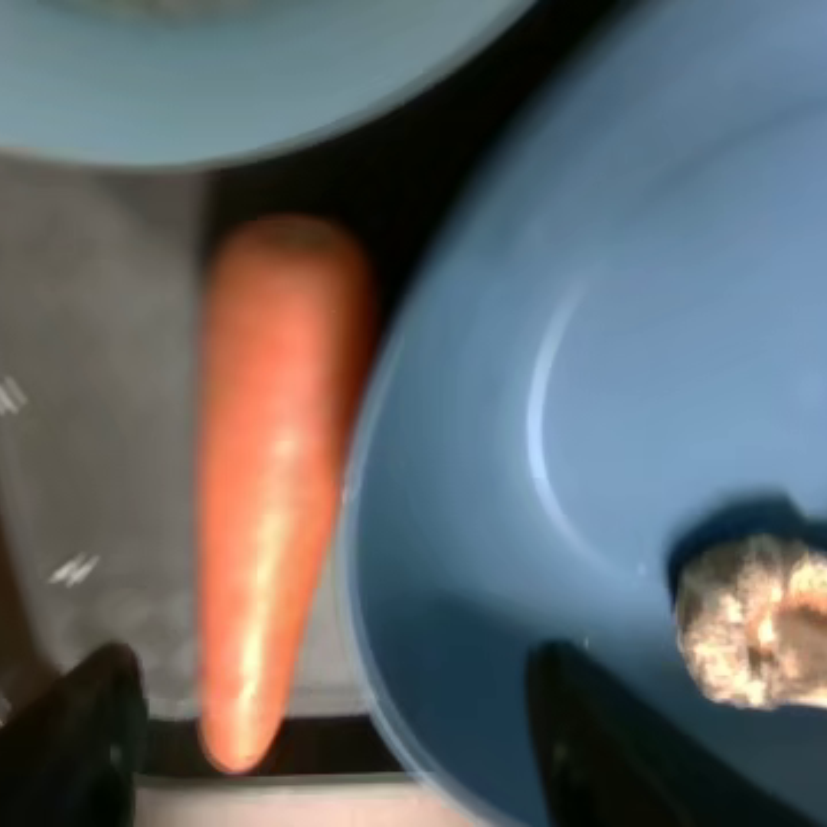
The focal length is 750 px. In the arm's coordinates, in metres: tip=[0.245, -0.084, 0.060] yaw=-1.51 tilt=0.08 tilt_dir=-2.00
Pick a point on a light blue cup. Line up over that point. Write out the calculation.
Light blue cup: at (58, 79)
Where the gripper would land: (315, 513)
Gap right in the picture ≈ -0.031 m
Gap up in the picture ≈ 0.068 m
Picture right, in the arm's axes = (cos(yaw), sin(yaw)) = (cos(-1.51), sin(-1.51)) = (0.061, -0.998)
Picture up, in the arm's axes = (-sin(yaw), cos(yaw)) = (0.998, 0.061)
Move = gap right * picture right + gap up * picture up = -0.031 * (0.061, -0.998) + 0.068 * (0.998, 0.061) = (0.066, 0.035) m
Goal = tip + move = (0.245, -0.084) + (0.066, 0.035) = (0.311, -0.049) m
Length of the move = sqrt(0.066^2 + 0.035^2) = 0.075 m
Lined up before moving (within 0.02 m)? 0.075 >= 0.02, so no
